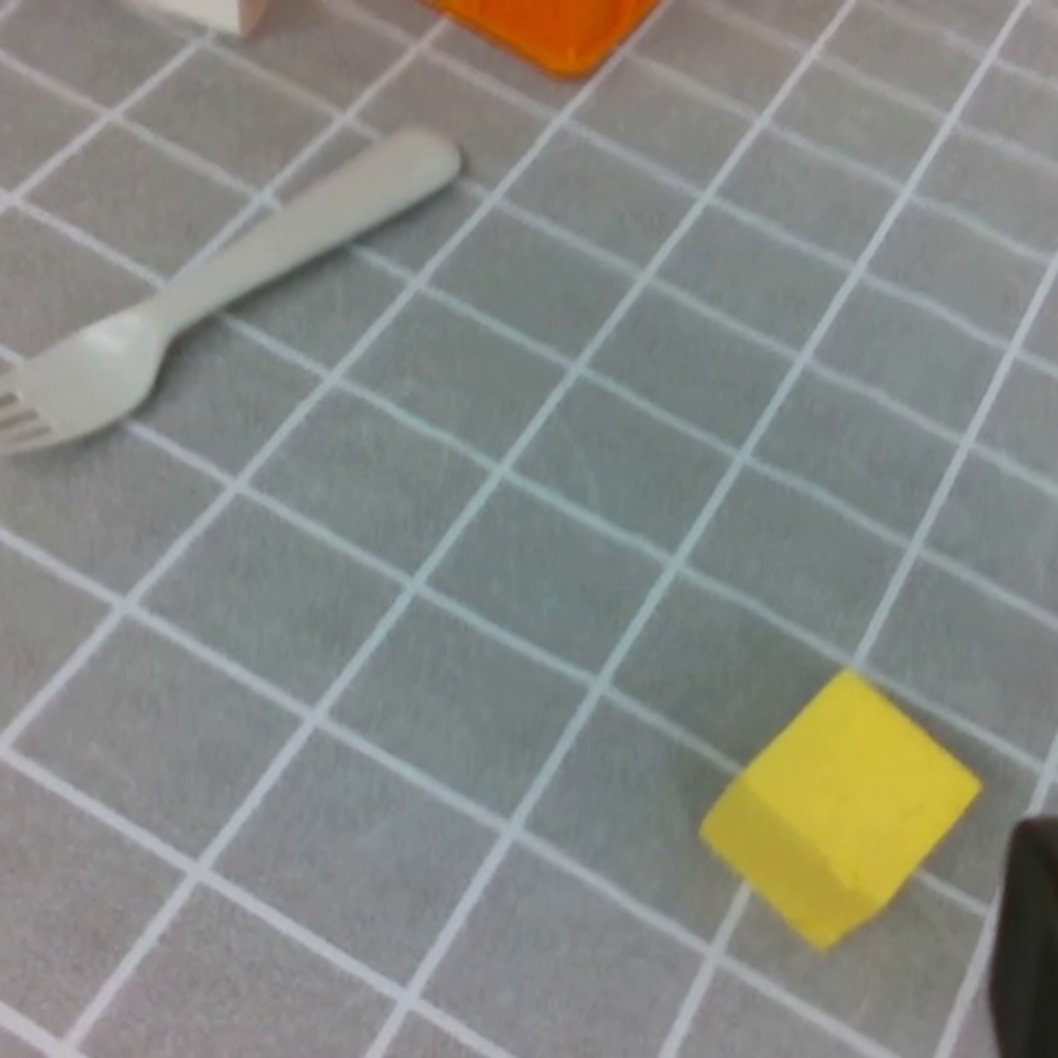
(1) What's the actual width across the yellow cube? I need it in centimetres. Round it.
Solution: Somewhere near 4 centimeters.
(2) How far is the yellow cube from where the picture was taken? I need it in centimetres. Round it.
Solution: About 24 centimeters.
